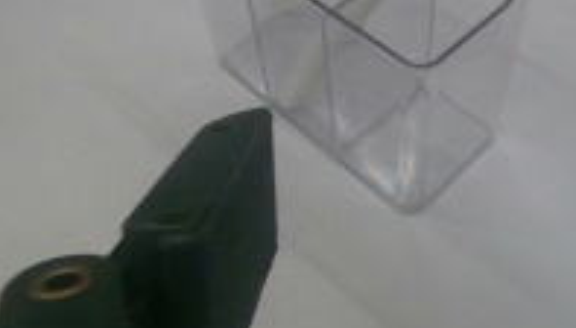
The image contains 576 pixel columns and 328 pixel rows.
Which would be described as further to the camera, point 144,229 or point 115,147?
point 115,147

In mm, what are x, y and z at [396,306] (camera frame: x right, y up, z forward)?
(40, -51, 231)

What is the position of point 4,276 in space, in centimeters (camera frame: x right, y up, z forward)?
(-10.3, -4.1, 25.6)

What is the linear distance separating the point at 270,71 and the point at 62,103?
0.330 feet

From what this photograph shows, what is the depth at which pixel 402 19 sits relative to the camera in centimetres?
27.0

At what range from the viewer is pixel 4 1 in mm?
348

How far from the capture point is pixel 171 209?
7.4 centimetres

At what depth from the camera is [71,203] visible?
0.890ft

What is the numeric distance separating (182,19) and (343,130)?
0.13 meters

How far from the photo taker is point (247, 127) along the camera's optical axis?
9.2cm

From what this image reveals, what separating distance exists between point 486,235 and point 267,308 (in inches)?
3.44

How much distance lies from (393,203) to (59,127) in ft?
0.49

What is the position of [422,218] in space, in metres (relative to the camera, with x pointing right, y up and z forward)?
(0.054, -0.021, 0.251)

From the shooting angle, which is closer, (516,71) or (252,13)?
(252,13)

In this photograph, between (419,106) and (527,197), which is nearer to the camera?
(419,106)

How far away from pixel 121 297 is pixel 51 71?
0.893 ft

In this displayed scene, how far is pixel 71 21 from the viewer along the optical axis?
0.34 metres

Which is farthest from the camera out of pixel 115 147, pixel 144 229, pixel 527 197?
pixel 115 147

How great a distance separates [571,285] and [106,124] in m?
0.20

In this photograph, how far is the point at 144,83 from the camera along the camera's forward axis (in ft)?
1.00

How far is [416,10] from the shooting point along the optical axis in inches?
10.15

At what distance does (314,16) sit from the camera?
20.5cm

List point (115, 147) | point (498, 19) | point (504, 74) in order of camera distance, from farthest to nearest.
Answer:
point (115, 147), point (504, 74), point (498, 19)
